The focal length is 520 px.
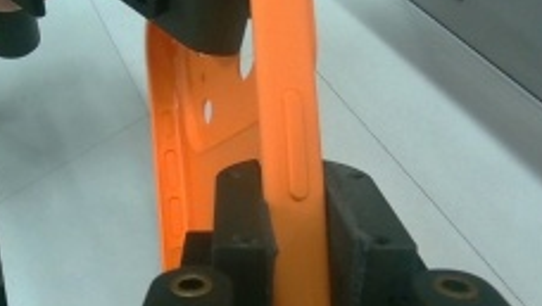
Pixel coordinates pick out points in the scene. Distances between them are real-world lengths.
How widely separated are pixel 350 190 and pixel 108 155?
226mm

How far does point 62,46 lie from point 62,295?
192 mm

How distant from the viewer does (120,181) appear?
0.915 ft

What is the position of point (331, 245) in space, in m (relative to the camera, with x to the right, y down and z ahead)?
(0.010, 0.016, 0.088)

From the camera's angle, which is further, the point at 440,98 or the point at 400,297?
the point at 440,98

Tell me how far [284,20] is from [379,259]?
0.161 ft

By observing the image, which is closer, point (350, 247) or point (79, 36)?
point (350, 247)

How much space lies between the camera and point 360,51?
0.939ft

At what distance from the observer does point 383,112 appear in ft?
0.85

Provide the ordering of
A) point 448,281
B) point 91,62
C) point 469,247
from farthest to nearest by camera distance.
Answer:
point 91,62
point 469,247
point 448,281

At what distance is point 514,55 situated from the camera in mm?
254

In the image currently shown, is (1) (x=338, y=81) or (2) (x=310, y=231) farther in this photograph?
(1) (x=338, y=81)

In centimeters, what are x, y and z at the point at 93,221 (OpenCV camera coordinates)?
(-9.4, 3.7, 26.8)

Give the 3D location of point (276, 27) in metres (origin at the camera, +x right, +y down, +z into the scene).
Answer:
(0.001, -0.023, 0.098)

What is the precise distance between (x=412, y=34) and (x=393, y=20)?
0.054ft

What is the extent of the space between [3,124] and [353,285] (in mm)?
320

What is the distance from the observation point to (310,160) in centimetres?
9.4

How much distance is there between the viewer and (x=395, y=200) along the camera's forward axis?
23.1 cm

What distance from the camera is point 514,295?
0.640ft

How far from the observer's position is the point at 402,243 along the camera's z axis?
0.08 m

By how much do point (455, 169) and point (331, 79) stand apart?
83 mm

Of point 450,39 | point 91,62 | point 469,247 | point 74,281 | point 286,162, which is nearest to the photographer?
point 286,162

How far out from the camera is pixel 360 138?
254mm
